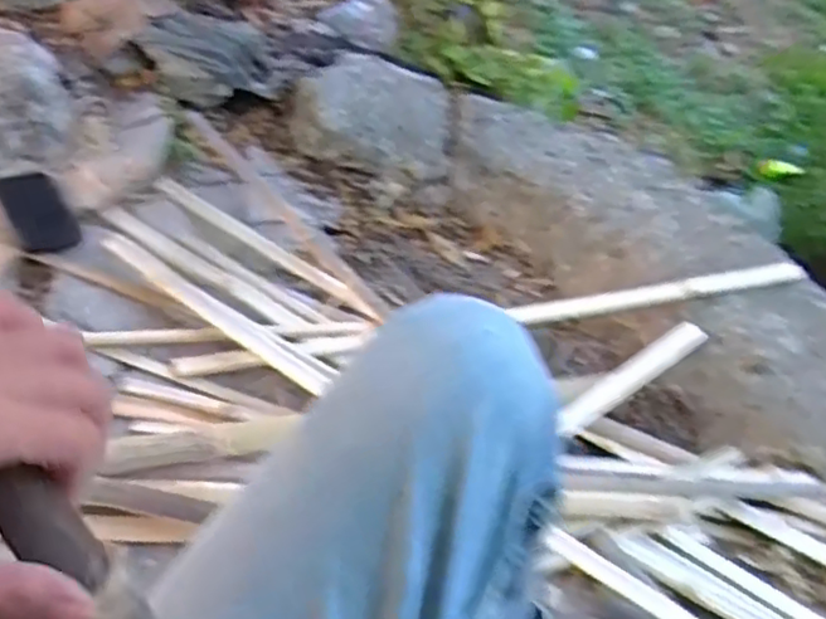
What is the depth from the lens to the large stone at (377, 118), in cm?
127.4
